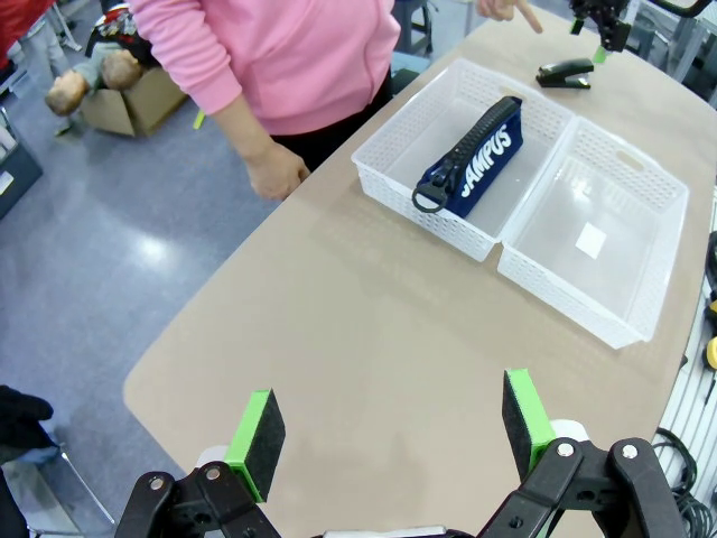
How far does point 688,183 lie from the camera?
0.56m

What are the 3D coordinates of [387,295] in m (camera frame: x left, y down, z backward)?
(-0.032, 0.024, -0.499)

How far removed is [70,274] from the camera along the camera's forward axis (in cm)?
159.8

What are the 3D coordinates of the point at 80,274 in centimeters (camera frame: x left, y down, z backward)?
(131.8, -0.7, -159.4)

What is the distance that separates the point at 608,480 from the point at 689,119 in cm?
95.5

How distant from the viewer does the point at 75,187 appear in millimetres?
1849

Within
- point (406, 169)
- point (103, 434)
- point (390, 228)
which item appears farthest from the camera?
point (103, 434)

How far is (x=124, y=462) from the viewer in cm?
122.0

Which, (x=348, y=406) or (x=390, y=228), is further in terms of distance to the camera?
(x=390, y=228)

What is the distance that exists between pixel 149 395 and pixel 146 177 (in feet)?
5.61

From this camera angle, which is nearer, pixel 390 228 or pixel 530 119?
pixel 390 228

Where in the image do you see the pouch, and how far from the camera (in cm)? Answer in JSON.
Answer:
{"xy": [471, 157], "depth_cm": 48.5}

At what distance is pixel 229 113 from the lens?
0.55 metres

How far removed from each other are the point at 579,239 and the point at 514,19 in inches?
24.10

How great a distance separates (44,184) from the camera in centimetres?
189.4

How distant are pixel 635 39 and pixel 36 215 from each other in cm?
384.3

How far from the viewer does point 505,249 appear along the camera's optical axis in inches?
17.33

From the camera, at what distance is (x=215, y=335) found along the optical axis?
48.5cm
